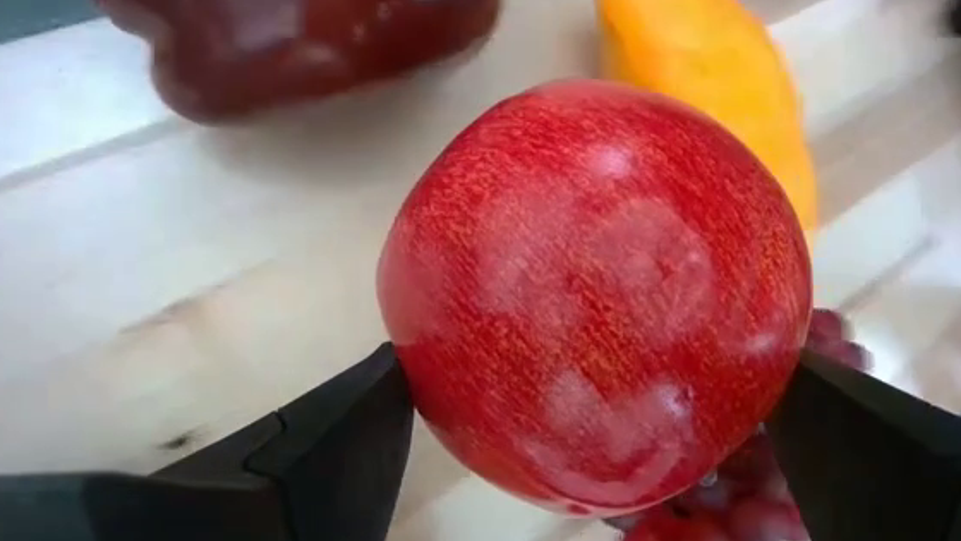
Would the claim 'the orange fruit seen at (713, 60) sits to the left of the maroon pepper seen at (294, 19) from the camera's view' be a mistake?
Yes.

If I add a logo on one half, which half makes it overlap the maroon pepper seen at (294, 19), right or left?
Left.

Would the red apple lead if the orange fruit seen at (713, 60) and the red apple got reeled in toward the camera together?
Yes.

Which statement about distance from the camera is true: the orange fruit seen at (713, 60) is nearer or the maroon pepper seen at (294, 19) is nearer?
The maroon pepper is nearer.

